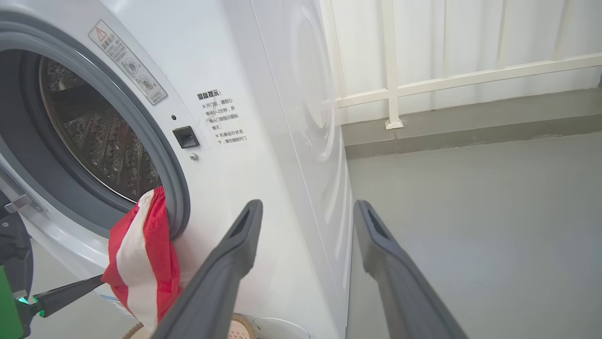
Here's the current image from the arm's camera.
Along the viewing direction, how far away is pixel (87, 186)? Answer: 42.7 centimeters
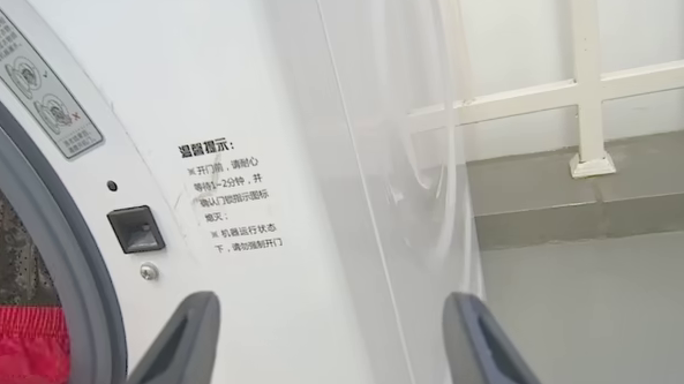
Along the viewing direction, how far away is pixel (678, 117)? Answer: 104.9 centimeters
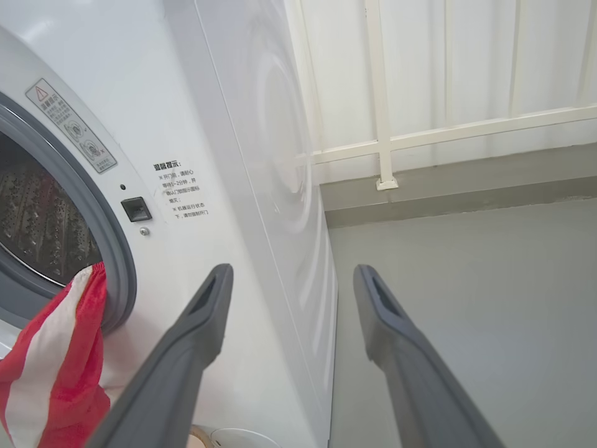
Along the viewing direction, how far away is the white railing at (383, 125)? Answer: 98.2 centimeters
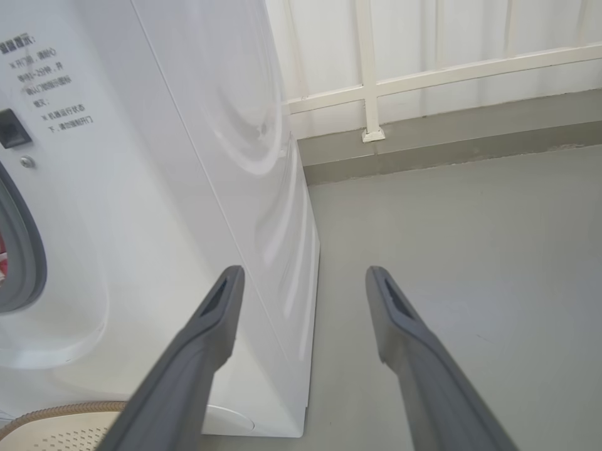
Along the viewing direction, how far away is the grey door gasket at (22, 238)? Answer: 24.0 centimeters
